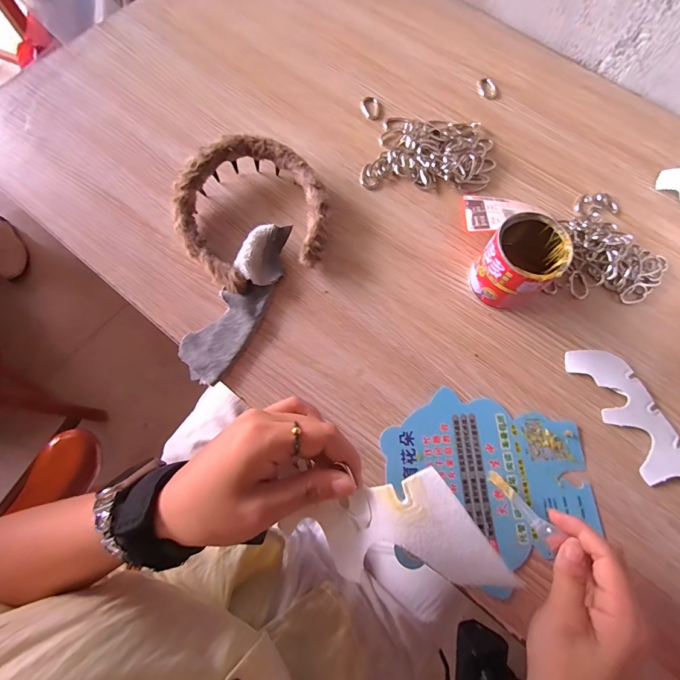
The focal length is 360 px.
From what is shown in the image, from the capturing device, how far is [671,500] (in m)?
0.31

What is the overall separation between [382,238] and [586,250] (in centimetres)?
21.0

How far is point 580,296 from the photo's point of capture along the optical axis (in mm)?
368

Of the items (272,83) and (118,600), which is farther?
(272,83)

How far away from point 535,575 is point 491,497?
0.06 metres

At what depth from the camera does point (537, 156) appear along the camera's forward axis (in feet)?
1.40

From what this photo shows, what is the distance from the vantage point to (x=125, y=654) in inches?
7.78

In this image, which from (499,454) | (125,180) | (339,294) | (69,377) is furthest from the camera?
(69,377)

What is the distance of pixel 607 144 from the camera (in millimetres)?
435

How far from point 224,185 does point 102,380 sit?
1.14 metres

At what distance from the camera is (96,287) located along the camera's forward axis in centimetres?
124.1

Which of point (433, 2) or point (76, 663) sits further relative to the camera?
point (433, 2)

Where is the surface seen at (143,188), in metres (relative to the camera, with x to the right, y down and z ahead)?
(-0.218, -0.169, 0.400)

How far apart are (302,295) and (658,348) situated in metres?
0.35

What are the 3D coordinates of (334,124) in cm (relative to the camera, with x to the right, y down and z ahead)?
(-0.6, -26.0, 43.4)

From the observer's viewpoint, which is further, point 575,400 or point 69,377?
point 69,377

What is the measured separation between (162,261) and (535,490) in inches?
16.35

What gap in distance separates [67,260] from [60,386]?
45.0 cm

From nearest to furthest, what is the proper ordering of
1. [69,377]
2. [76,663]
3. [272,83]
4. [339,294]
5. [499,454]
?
1. [76,663]
2. [499,454]
3. [339,294]
4. [272,83]
5. [69,377]

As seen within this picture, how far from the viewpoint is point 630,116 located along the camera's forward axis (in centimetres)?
44.9

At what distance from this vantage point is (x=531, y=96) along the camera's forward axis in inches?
17.90

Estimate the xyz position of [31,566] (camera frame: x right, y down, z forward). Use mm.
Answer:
(-195, 143, 228)

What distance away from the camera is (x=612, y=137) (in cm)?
43.8
